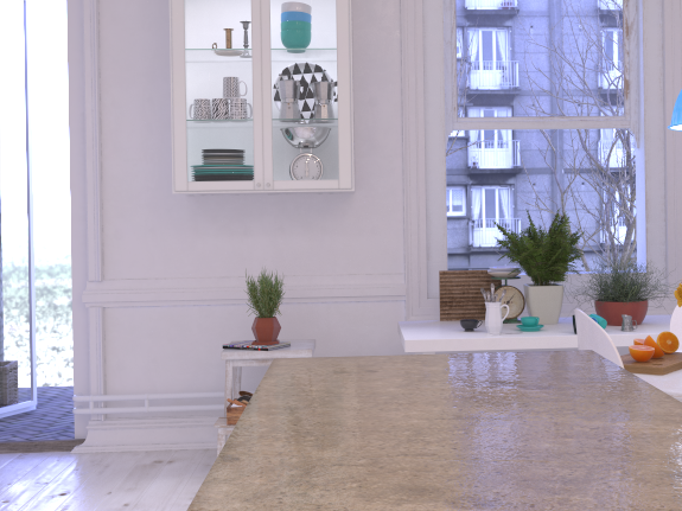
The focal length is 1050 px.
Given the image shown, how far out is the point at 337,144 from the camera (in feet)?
15.9

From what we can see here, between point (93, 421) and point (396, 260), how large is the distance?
1.67 m

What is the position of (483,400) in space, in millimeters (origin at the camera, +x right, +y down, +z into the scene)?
(219, 223, 1615)

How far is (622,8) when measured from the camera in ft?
17.5

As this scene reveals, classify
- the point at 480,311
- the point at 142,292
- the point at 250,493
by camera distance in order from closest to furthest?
the point at 250,493, the point at 480,311, the point at 142,292

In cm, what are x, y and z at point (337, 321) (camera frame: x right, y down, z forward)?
(-1, 33, 526)

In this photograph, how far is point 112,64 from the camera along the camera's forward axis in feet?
17.2

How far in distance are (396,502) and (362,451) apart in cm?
23

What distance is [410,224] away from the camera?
523 cm

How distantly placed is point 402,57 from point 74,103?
5.35 feet

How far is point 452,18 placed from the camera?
533 cm

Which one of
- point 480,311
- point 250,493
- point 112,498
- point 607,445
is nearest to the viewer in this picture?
point 250,493

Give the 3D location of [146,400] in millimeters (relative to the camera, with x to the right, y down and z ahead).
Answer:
(-933, 697, 5227)

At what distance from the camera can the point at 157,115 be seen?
5.24 metres

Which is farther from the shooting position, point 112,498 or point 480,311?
point 480,311

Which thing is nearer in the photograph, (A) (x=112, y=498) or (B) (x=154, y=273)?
(A) (x=112, y=498)

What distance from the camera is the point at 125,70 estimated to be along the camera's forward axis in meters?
5.23

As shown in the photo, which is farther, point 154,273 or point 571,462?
point 154,273

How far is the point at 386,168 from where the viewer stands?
17.2 feet

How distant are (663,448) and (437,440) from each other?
28 centimetres

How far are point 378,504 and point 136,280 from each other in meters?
4.33

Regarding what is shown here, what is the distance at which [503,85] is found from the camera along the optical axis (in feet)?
17.5

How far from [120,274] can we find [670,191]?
2.78 meters
